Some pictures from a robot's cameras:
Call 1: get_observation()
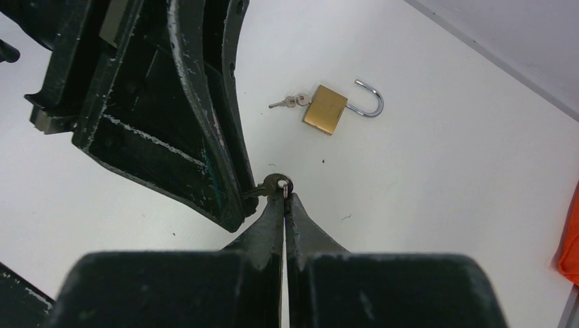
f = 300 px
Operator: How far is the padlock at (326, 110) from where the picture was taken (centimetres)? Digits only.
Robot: 46
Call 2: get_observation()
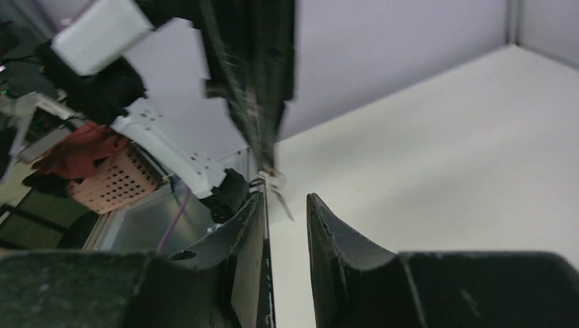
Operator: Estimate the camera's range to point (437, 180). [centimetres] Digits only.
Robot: 54
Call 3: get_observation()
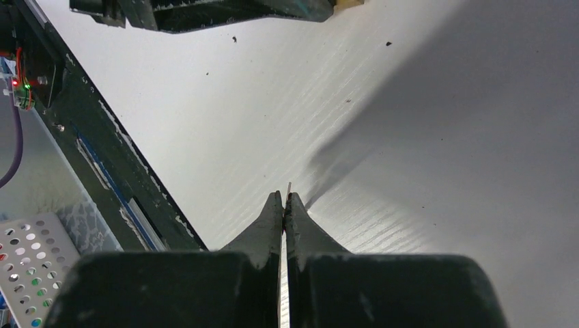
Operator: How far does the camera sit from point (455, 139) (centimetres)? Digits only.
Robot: 13
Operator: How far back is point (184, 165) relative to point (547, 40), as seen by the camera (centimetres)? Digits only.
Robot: 13
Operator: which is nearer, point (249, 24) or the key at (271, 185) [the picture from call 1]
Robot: key at (271, 185)
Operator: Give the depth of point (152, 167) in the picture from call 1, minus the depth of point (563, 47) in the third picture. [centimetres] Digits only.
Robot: 4
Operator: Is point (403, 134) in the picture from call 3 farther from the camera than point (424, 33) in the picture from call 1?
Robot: No.
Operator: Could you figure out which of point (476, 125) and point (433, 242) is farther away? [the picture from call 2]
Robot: point (476, 125)
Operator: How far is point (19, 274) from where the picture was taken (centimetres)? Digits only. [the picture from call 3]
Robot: 34
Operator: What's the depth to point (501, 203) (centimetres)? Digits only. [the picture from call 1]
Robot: 48
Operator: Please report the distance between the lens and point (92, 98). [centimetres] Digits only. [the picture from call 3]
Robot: 30
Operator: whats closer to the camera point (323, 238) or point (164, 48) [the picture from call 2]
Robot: point (323, 238)
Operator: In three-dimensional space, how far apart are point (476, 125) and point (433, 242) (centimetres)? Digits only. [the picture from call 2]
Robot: 29
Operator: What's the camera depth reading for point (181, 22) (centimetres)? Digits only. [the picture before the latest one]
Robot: 67
